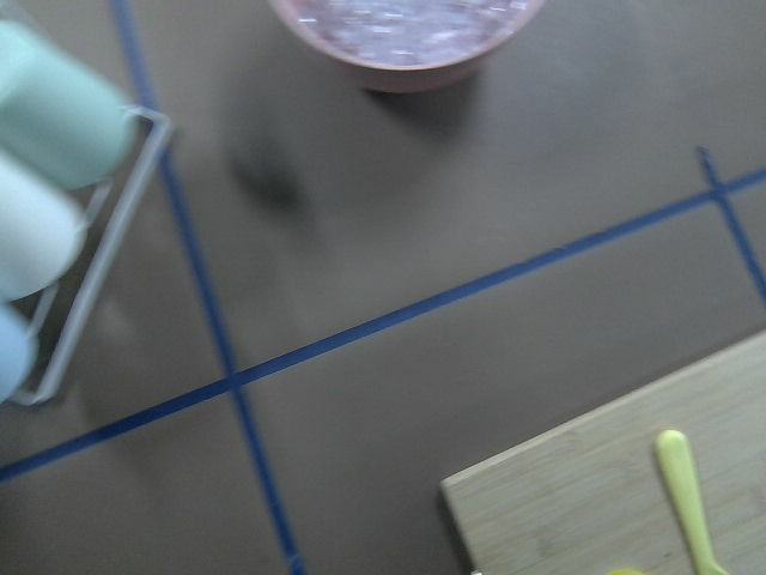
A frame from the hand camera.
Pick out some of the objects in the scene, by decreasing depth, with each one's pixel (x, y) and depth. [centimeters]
light green spoon: [675, 458]; 39.6 cm
wooden cutting board: [587, 495]; 39.2 cm
pink bowl: [378, 77]; 38.6 cm
white cup: [43, 230]; 31.8 cm
light blue cup: [18, 345]; 31.8 cm
light blue cup: [62, 119]; 29.9 cm

